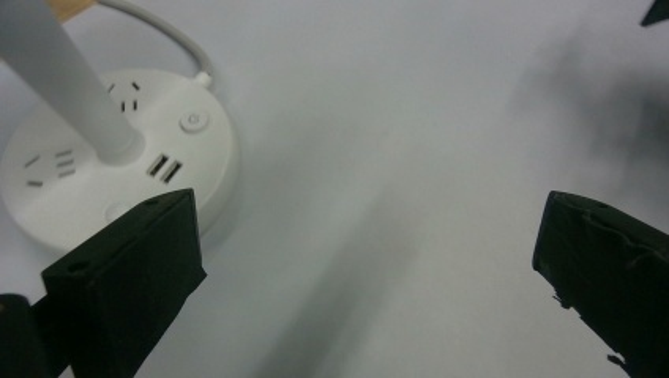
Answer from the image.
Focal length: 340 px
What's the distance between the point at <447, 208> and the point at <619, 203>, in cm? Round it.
That's roughly 12cm.
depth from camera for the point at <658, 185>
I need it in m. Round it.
0.24m.
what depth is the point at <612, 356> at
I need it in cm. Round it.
19cm from the camera.
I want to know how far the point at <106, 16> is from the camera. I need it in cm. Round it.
Looks like 26cm.
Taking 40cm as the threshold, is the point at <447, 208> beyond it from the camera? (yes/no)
No
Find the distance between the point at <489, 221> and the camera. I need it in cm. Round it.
About 22cm from the camera.
